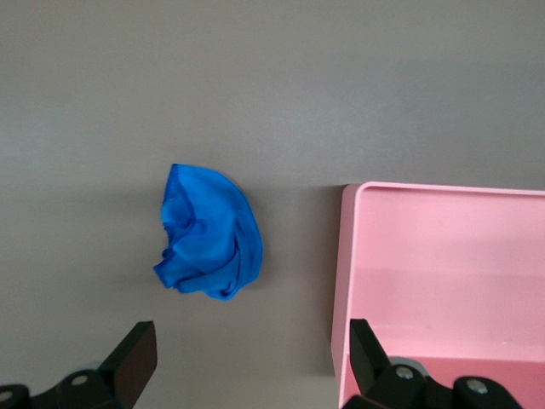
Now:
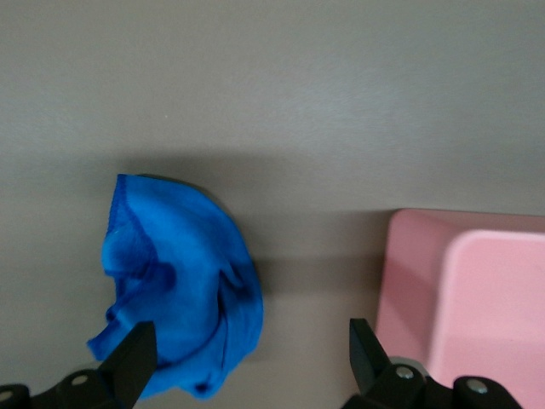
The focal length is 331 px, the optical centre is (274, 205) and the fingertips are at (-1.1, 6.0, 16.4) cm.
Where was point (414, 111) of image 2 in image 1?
[354, 123]
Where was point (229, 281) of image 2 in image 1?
[241, 228]
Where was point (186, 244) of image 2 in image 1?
[214, 205]
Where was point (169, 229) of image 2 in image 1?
[204, 196]
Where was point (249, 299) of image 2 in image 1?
[253, 241]
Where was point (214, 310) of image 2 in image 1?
[232, 244]
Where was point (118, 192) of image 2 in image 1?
[172, 175]
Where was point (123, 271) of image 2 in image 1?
[176, 222]
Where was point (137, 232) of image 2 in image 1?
[184, 199]
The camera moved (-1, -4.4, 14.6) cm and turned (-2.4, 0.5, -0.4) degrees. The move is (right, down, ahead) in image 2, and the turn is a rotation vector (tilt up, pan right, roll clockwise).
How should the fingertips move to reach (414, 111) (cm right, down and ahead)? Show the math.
Same point in image 1: (354, 123)
Lens distortion: small
Without the rotation = (354, 123) rotated by (2.4, -0.5, 0.4) degrees = (352, 109)
Shift in x = 352 - 414 = -62 px
Pixels from centre = 352 - 274 = 78 px
Depth = (focal length * move right - pixels from centre * move ahead) / shift = (331 * (-1) - 78 * 14.6) / (-62) = (-331 - 1138.8) / (-62) = -1469.8 / (-62) = 23.7 cm
Right of the camera = (x - centre x) * depth / focal length = (414 - 274) * 23.7 / 331 = 10.0 cm
Down from the camera = (y - centre y) * depth / focal length = (111 - 205) * 23.7 / 331 = -6.7 cm
From the fingertips = (right, down, depth) - fingertips = (10.0, -6.7, 23.7) - (-1.1, 6.0, 16.4) = (11.1, -12.7, 7.3) cm
Between the fingers? no
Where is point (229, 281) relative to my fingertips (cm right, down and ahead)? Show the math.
Same point in image 1: (241, 228)
Lens distortion: small
Without the rotation = (241, 228) rotated by (2.4, -0.5, 0.4) degrees = (238, 214)
Shift in y = 214 - 281 = -67 px
Pixels from centre = 214 - 205 = 9 px
Depth = (focal length * move down - pixels from centre * move ahead) / shift = (331 * (-4.4) - 9 * 14.6) / (-67) = (-1456.4 - 131.4) / (-67) = -1587.8 / (-67) = 23.7 cm
Right of the camera = (x - centre x) * depth / focal length = (229 - 274) * 23.7 / 331 = -3.2 cm
Down from the camera = (y - centre y) * depth / focal length = (281 - 205) * 23.7 / 331 = 5.4 cm
From the fingertips = (right, down, depth) - fingertips = (-3.2, 5.4, 23.7) - (-1.1, 6.0, 16.4) = (-2.1, -0.6, 7.3) cm
Between the fingers? no
